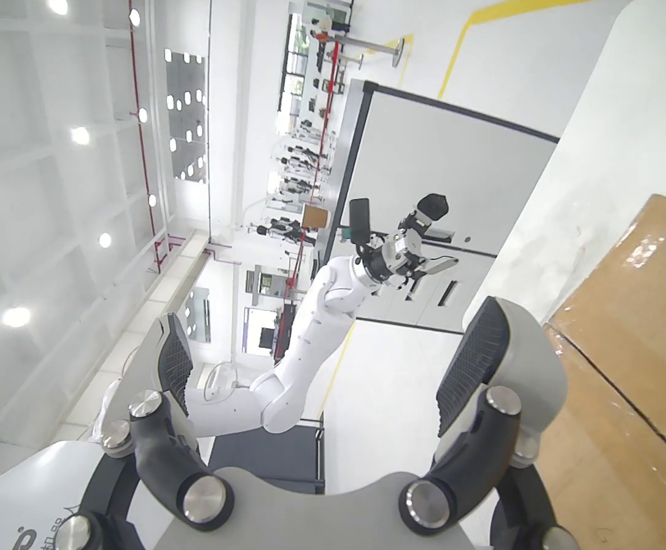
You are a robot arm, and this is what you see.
Can you tell how much farther the camera is from the spot at pixel (x=421, y=289) than from the spot at pixel (x=574, y=199)? Answer: approximately 59.3 centimeters
What depth does the camera see the spot at pixel (x=561, y=160) at? Answer: approximately 50.2 centimeters
For the spot at pixel (x=24, y=509) and the spot at pixel (x=542, y=265), whose distance to the camera is larger? Answer: the spot at pixel (x=542, y=265)
distance camera the spot at pixel (x=554, y=309) Answer: approximately 46.6 centimeters
distance camera the spot at pixel (x=544, y=233) Answer: approximately 51.4 centimeters
